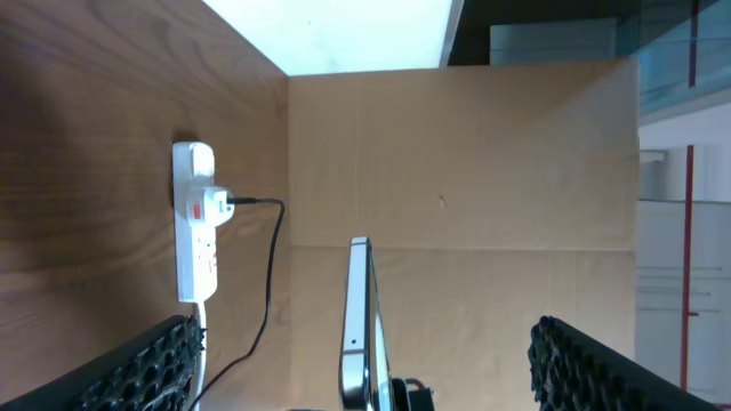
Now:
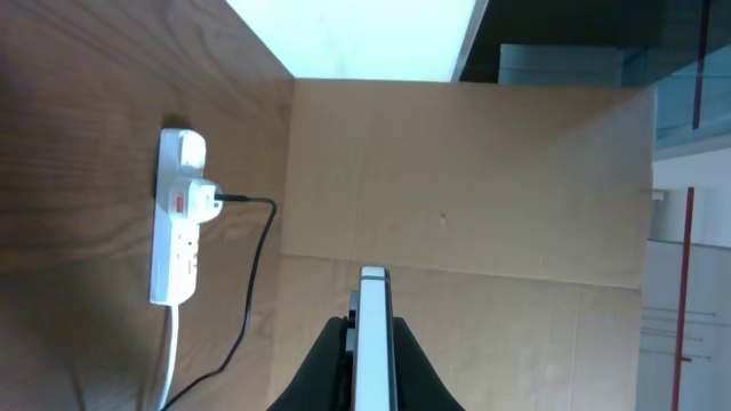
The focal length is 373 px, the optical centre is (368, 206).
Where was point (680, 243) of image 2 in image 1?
[682, 202]
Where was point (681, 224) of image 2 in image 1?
[682, 183]
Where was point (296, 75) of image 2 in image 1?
[289, 74]
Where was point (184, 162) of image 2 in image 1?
[196, 172]
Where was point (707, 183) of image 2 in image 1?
[706, 140]
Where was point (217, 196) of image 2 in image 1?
[229, 201]
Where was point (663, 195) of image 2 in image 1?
[663, 156]
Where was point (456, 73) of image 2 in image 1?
[443, 58]
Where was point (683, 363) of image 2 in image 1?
[691, 318]
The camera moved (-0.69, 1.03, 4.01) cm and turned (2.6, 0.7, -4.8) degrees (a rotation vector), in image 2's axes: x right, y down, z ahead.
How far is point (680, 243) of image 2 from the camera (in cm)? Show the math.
Same point in image 1: (682, 202)
Lens distortion: small
With the camera's turn undone = (682, 202) rotated by (-2.6, -0.7, 4.8) degrees = (673, 245)
Disparity in x = 673 - 680 = -7 px, too small to triangulate
Depth ≈ 228.6 cm
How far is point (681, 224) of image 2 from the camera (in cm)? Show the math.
Same point in image 1: (682, 183)
Lens distortion: small
With the camera's turn undone = (682, 183) rotated by (-2.6, -0.7, 4.8) degrees = (674, 226)
Disparity in x = 674 - 681 = -7 px, too small to triangulate
Depth ≈ 229.8 cm
